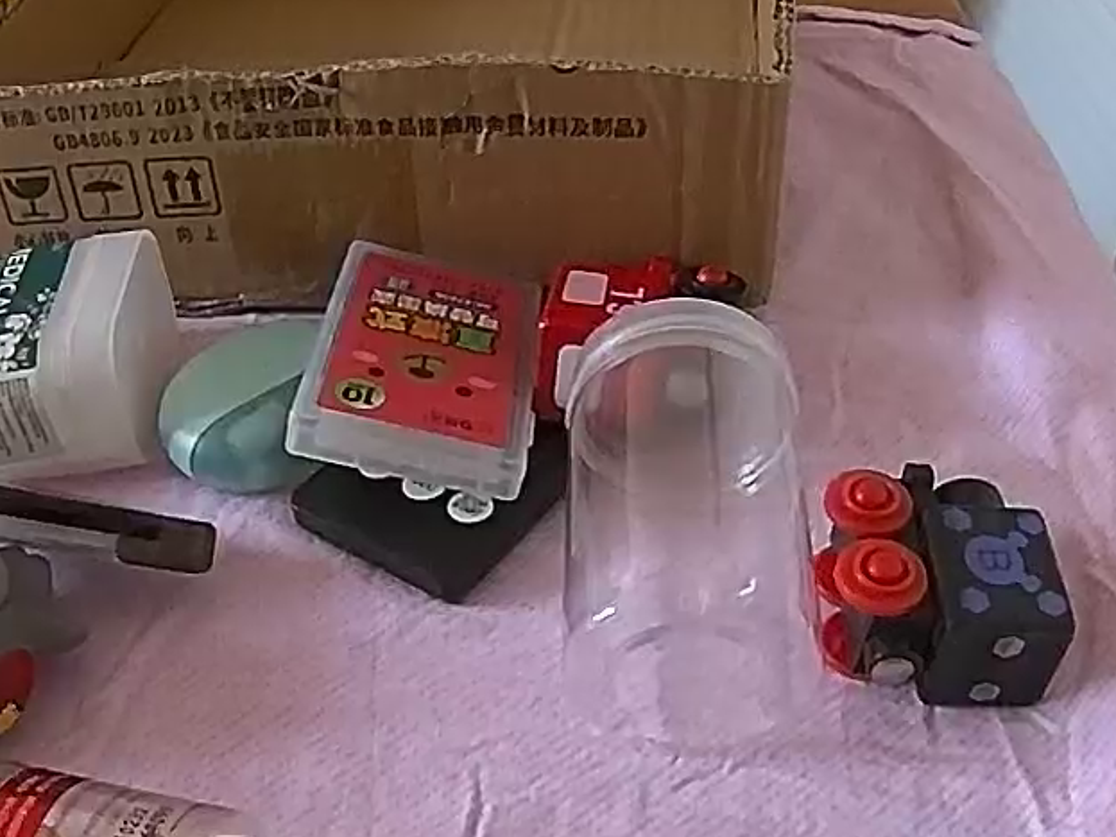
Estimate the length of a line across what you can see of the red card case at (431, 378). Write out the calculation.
True span ≈ 5.6 cm
Edges: (319, 339), (535, 415)
Span in the image = √((535 - 319)² + (415 - 339)²) = 229 px
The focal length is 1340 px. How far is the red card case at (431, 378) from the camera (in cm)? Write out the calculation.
Depth = focal length × true span / span in the image = 1340 × 5.6 / 229 = 32.8 cm
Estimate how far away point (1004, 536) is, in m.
0.28
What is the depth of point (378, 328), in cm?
31.8
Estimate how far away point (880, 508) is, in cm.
28.6
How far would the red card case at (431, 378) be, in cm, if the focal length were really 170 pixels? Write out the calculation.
Depth = focal length × true span / span in the image = 170 × 5.6 / 229 = 4.2 cm
